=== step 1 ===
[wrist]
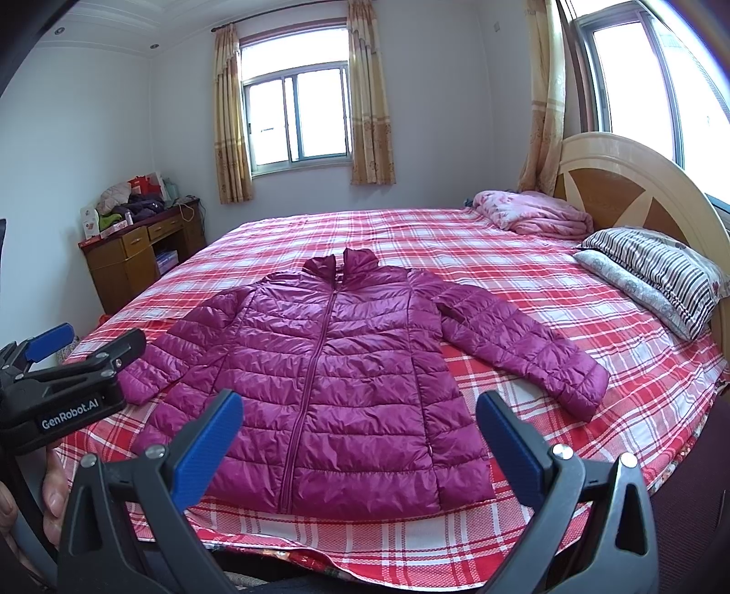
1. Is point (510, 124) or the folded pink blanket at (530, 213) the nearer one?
The folded pink blanket at (530, 213).
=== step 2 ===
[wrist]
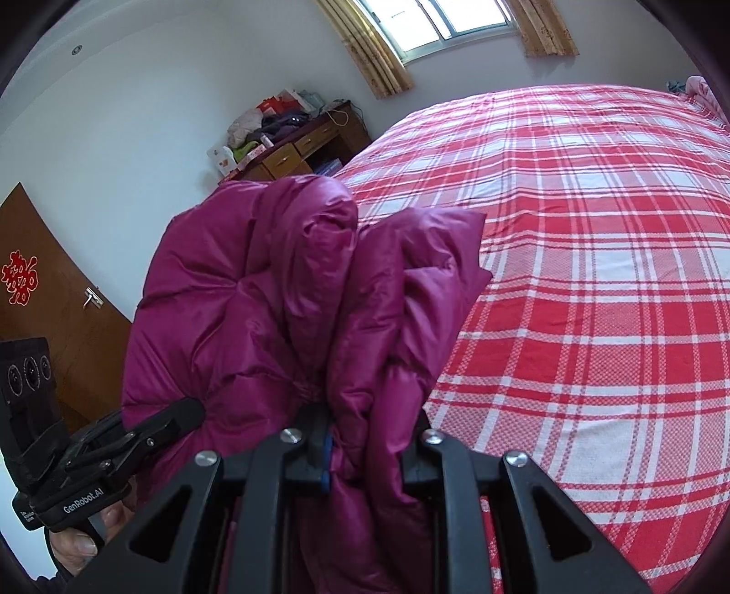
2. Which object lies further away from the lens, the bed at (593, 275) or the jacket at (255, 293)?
The bed.
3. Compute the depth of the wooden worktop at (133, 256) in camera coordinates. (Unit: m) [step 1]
1.51 m.
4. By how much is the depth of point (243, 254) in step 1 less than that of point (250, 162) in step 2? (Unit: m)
0.47 m.
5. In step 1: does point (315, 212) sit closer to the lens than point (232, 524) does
No.
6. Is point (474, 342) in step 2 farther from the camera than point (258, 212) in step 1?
No.
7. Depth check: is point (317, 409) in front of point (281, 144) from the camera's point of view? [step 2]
Yes.
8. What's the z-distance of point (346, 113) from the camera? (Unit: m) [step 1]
2.00 m.
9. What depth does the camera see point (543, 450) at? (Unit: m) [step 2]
0.13 m.
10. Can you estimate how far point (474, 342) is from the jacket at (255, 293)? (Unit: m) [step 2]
0.17 m.
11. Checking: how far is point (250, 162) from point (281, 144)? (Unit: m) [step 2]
0.26 m.
